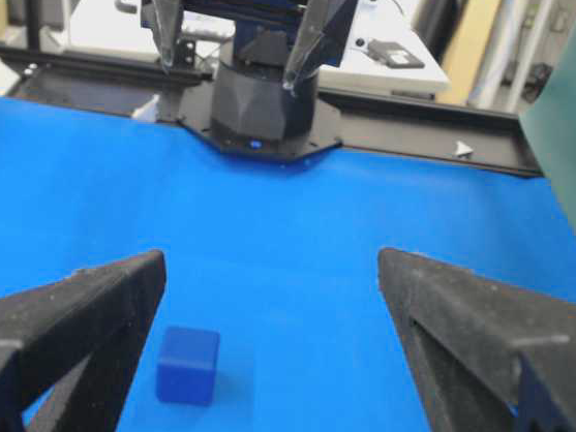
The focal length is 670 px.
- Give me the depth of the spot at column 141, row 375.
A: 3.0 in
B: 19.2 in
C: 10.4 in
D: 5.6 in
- B: 19.2 in
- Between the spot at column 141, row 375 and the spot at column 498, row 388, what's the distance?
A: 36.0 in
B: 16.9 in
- B: 16.9 in
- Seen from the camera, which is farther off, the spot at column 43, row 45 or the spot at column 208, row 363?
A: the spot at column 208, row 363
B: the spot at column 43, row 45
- B: the spot at column 43, row 45
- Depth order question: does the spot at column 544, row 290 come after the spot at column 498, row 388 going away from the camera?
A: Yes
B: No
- A: Yes
